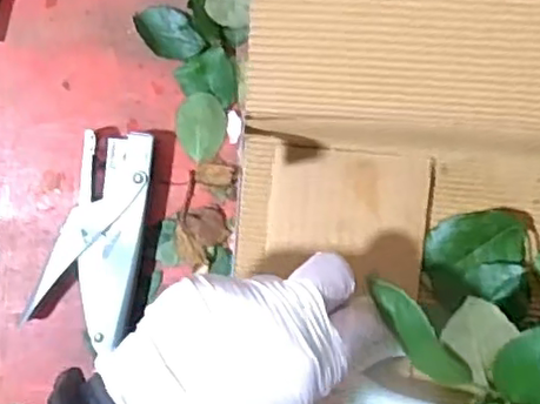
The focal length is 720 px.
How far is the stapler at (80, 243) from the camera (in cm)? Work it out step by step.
Edge pixels: (154, 139), (86, 335)
Physical size ~ 14.1 cm
Size in pixels = sqrt((154 - 86)**2 + (335 - 139)**2) = 207 px
Distance from the camera = focal length * physical size / size in pixels = 720 * 14.1 / 207 = 49.0 cm
